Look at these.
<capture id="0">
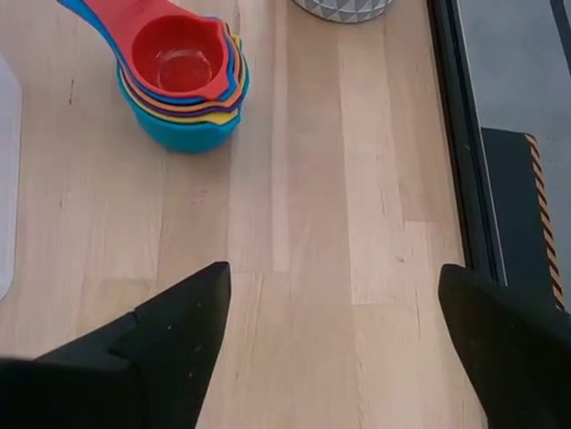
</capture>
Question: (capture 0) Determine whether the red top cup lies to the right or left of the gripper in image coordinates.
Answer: left

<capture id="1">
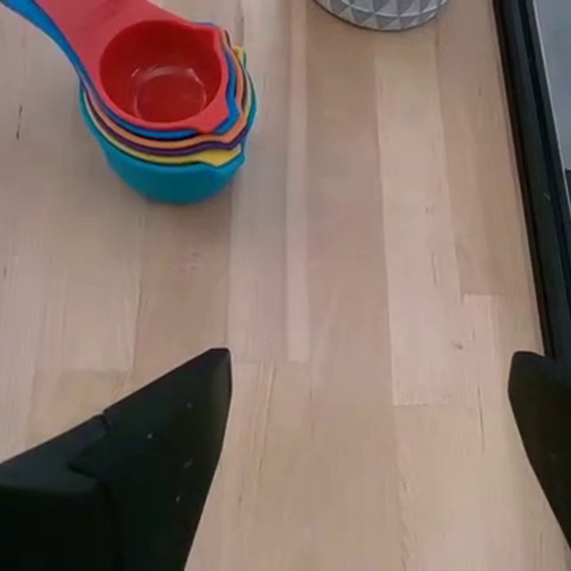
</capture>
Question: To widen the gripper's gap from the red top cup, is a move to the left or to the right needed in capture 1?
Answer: right

